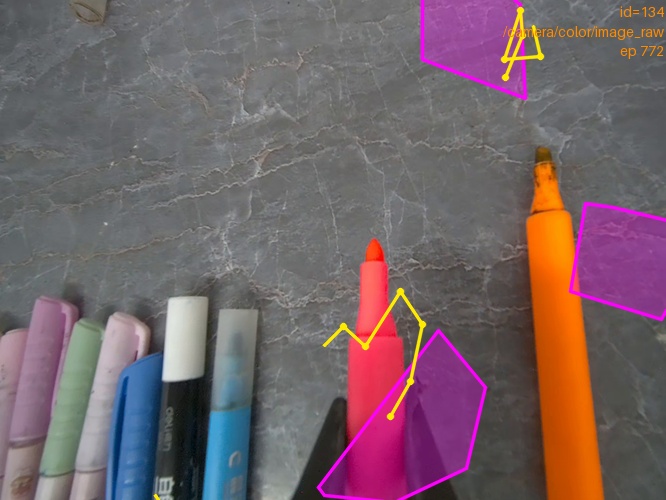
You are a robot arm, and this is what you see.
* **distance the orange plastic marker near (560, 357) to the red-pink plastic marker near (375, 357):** 6.4 cm
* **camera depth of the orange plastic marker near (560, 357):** 9.3 cm
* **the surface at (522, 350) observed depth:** 10.8 cm
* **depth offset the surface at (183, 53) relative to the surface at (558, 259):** 9.0 cm
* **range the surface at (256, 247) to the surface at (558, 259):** 12.3 cm
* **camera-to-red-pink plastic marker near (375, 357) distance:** 7.8 cm
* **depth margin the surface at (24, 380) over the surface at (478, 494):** 5.6 cm
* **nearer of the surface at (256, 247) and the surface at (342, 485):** The surface at (342, 485)
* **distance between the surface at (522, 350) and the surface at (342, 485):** 7.7 cm
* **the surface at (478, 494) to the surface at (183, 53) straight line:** 24.2 cm
